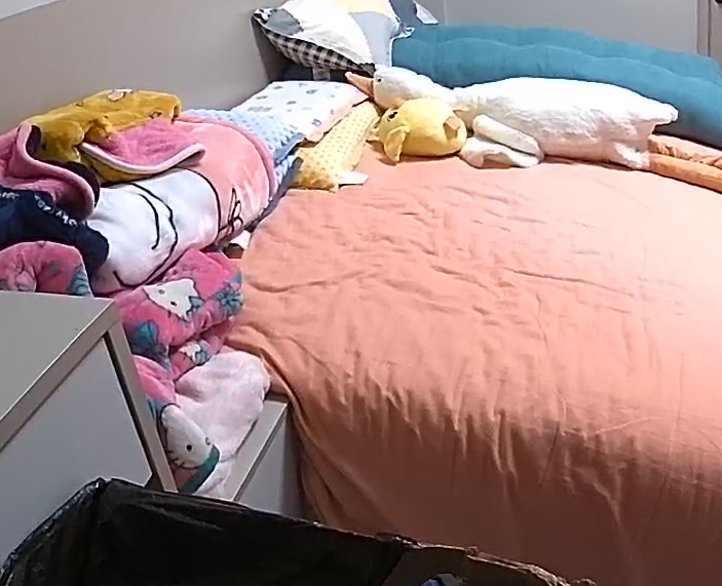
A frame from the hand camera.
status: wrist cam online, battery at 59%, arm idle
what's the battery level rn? 59%
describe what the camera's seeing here A bed with an orange sheet, with plush toys and pillows at the far end, a pile of colorful blankets on the left, and a black plastic liner in the foreground.
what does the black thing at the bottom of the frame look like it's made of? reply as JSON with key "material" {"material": "plastic"}
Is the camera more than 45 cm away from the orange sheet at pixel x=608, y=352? Yes.
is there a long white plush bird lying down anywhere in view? Yes, there is.
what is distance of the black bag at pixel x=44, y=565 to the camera Around 35.3 cm.
